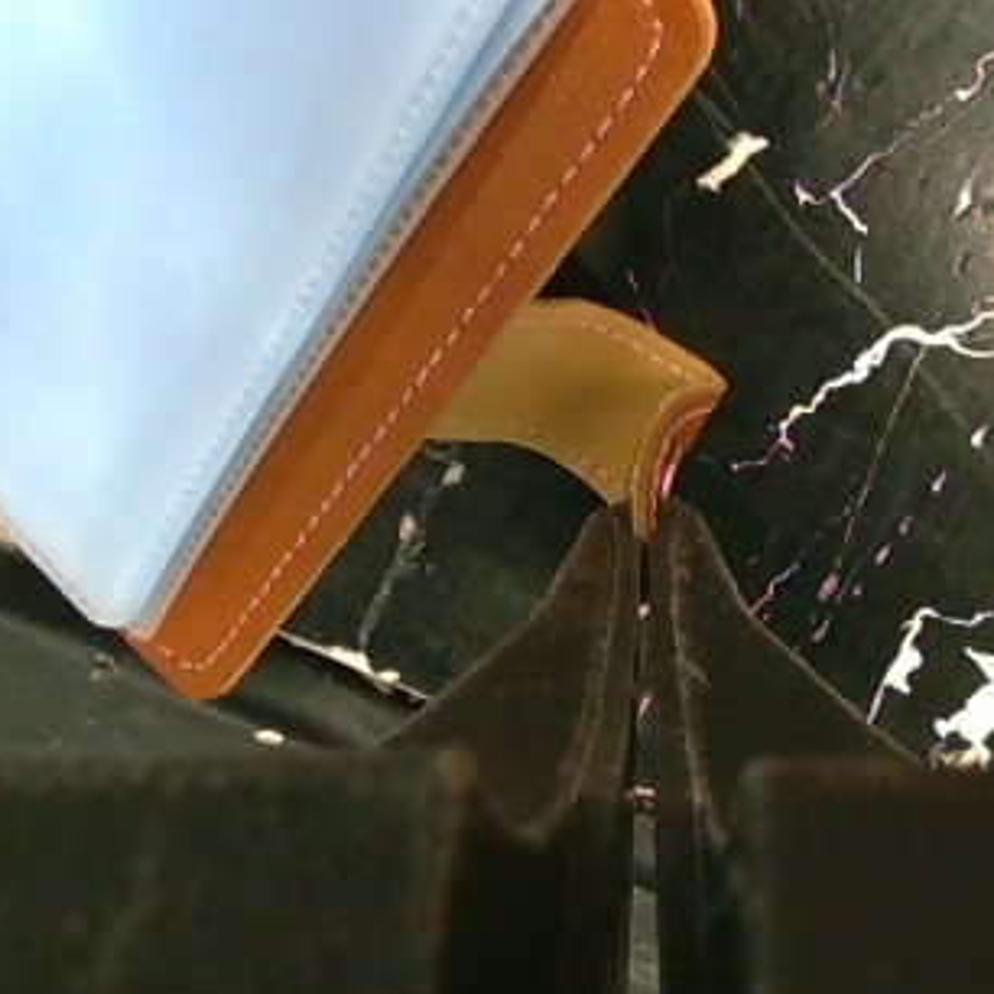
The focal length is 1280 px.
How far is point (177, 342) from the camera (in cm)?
12.4
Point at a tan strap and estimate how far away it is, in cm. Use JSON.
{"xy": [576, 384], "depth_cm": 14.7}
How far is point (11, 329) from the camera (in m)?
0.132
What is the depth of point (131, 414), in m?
0.128
